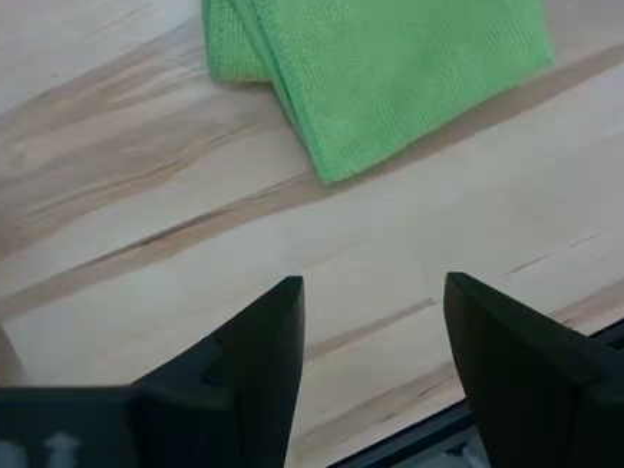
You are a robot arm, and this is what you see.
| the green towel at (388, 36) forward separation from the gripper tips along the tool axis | 5.0 inches. |
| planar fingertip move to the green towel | 0.6 inches to the right, 2.3 inches up. |
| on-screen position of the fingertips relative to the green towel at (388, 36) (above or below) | Below. |
